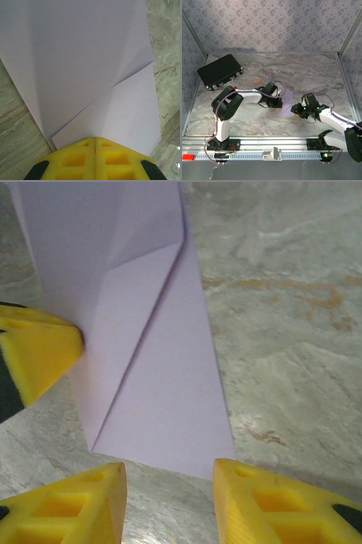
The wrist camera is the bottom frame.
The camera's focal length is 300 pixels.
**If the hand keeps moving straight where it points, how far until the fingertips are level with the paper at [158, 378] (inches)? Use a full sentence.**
To be level with the paper at [158, 378], the gripper must still advance 1.6 in.

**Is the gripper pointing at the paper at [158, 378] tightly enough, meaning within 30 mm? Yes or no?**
yes

